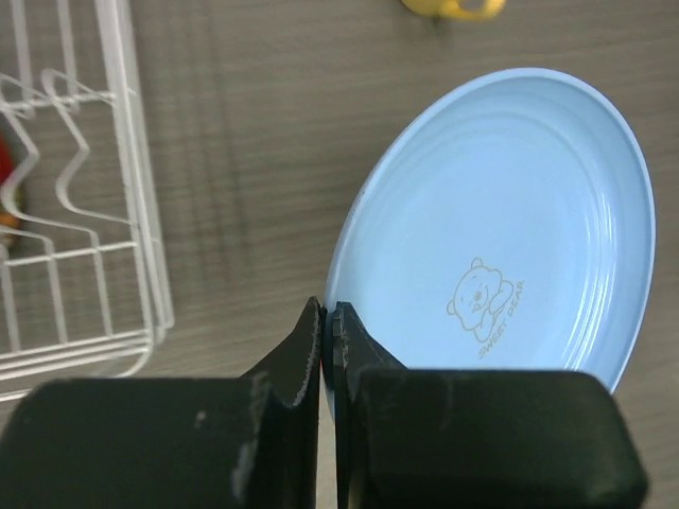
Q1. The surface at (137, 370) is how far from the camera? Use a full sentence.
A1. The surface at (137, 370) has a depth from the camera of 305 millimeters.

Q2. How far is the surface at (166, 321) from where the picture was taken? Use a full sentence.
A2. In camera coordinates, the surface at (166, 321) has a depth of 310 millimeters.

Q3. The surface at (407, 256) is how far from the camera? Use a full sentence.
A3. Seen from the camera, the surface at (407, 256) lies at a depth of 173 millimeters.

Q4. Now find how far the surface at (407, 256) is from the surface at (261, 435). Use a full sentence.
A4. The distance of the surface at (261, 435) from the surface at (407, 256) is about 144 millimeters.

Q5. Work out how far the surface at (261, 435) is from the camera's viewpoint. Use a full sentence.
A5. The distance from the camera to the surface at (261, 435) is 33 millimeters.

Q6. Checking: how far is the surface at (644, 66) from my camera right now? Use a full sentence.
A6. The distance between the lens and the surface at (644, 66) is 372 millimeters.

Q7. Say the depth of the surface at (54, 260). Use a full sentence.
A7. The distance from the camera to the surface at (54, 260) comes out to 302 millimeters.

